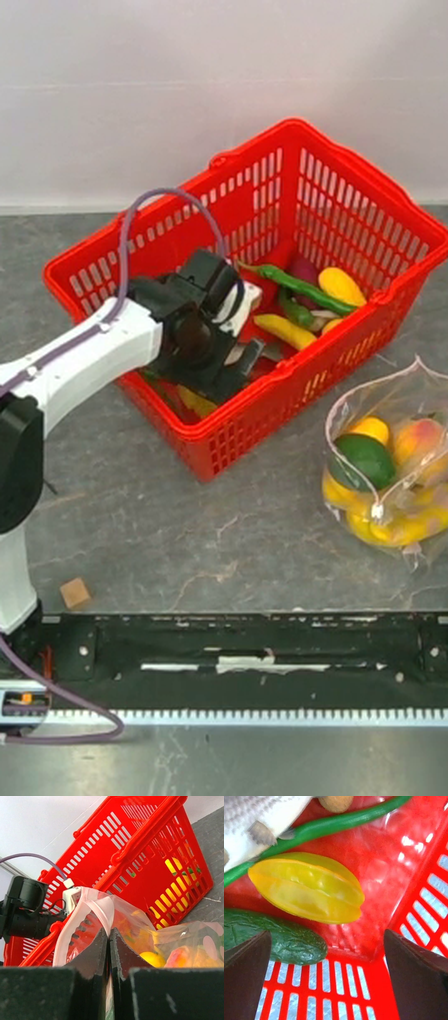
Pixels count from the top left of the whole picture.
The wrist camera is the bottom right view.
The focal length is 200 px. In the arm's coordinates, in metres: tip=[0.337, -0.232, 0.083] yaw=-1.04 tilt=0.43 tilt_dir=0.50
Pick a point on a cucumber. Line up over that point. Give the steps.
Cucumber: pixel (231, 931)
Spot straight below the gripper: (326, 917)
Gap right in the image ≈ -0.087 m
Gap up in the image ≈ -0.015 m
Image right, in the arm's axes = (cos(yaw), sin(yaw)) = (cos(-1.04), sin(-1.04)) = (0.506, -0.862)
Image up, in the arm's axes = (-sin(yaw), cos(yaw)) = (0.862, 0.506)
Move = gap right · image right + gap up · image up = -0.087 · (0.506, -0.862) + (-0.015) · (0.862, 0.506) = (-0.057, 0.067) m
New position = tip + move = (0.337, -0.232) + (-0.057, 0.067) = (0.280, -0.165) m
Length of the move = √((-0.057)² + 0.067²) = 0.088 m
Lined up before the move (within 0.02 m)? 0.088 ≥ 0.02, so no
